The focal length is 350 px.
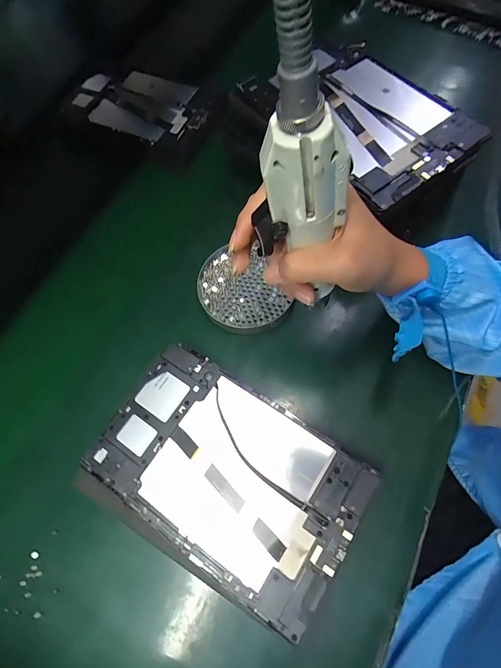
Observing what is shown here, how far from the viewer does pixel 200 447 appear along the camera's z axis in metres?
0.333

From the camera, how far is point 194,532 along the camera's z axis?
0.306 metres

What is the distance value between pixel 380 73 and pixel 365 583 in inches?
20.77

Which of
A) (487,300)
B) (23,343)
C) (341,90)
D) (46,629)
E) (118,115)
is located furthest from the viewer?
(118,115)

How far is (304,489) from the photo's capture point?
0.314m

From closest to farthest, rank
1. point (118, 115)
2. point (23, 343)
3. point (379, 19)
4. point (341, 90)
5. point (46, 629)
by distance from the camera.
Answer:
point (46, 629) → point (341, 90) → point (23, 343) → point (118, 115) → point (379, 19)

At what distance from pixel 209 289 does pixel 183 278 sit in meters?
0.070

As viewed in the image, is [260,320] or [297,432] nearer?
[297,432]

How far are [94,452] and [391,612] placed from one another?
0.986ft

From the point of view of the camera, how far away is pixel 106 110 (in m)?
0.544

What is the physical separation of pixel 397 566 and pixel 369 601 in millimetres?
38

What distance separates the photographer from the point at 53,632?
1.007 ft

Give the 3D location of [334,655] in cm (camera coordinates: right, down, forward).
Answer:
(7.0, 26.7, 29.0)

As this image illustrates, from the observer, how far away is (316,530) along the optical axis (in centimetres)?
29.7

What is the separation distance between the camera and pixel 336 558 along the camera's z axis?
0.289 metres

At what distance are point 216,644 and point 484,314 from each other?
356 millimetres

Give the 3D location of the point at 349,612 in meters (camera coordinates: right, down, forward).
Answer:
(0.085, 0.238, 0.299)

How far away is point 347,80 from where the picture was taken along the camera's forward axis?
0.397 meters

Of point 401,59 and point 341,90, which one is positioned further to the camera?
point 401,59

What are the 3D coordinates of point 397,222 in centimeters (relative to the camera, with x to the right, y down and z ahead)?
(15.9, -12.0, 37.7)

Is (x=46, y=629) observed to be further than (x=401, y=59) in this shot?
No

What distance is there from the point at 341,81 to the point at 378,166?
132 millimetres

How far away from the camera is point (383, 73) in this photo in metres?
0.402
